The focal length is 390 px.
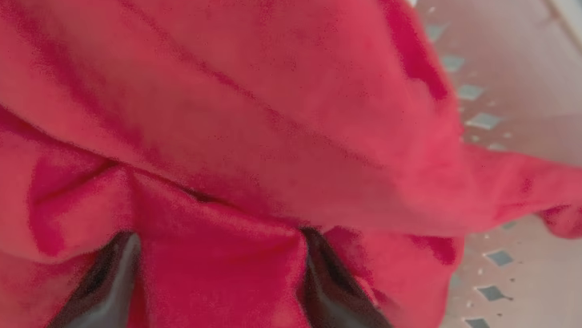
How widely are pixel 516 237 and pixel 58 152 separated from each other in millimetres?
146

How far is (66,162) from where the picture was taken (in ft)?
0.274

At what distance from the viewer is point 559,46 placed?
4.33 inches

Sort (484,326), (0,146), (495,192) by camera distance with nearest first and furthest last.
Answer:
(0,146)
(495,192)
(484,326)

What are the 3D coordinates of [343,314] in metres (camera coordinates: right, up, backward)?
(0.011, -0.030, -0.078)

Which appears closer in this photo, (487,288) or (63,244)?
(63,244)

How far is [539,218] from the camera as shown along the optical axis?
0.467 feet

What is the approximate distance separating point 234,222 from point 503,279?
10.4 cm

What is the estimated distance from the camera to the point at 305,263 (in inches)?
3.67

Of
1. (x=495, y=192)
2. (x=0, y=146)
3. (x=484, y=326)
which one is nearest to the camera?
(x=0, y=146)

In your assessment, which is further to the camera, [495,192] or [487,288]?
[487,288]

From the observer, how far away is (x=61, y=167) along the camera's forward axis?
0.083 m

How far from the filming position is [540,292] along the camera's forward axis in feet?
0.450

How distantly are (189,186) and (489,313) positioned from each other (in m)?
0.117

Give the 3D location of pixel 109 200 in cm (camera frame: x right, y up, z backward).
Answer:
(-4.3, -0.8, -8.7)

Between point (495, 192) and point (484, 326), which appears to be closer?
point (495, 192)

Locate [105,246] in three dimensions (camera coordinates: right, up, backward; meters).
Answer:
(-0.045, -0.020, -0.088)

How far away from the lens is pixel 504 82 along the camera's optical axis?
12.1cm

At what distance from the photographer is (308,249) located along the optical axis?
0.095m

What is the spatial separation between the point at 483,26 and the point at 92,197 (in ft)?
0.345

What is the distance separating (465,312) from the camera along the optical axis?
149 millimetres

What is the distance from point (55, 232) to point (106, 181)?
17 millimetres

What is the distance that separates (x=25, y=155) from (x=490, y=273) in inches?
5.99
